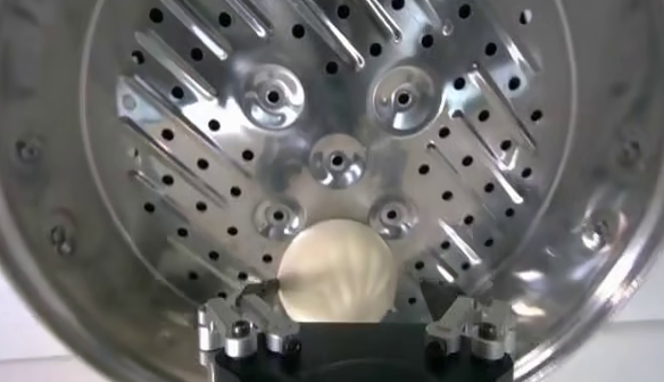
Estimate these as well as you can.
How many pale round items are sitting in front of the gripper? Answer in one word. One
Tell me how far into the scene pixel 243,138 sits, measured from the camera. (in metres) No need to be exact. Tell me briefly. Looking through the camera, pixel 243,138 is about 0.22 metres away.
does the camera sit more than 0.12 metres from pixel 233,268
Reply YES or NO. YES
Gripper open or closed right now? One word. Open
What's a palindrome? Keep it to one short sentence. A palindrome is a word or phrase that reads the same forwards and backwards, like "level".
How far is pixel 368,97 from where the picture was taken? (in metres) No need to be exact. Use a full sentence. Seen from the camera, pixel 368,97 lies at a depth of 0.21 metres.
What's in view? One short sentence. A round, shiny metal surface with holes and ridges, a smooth cream-coloured round object, and a black gripper with silver metal parts.
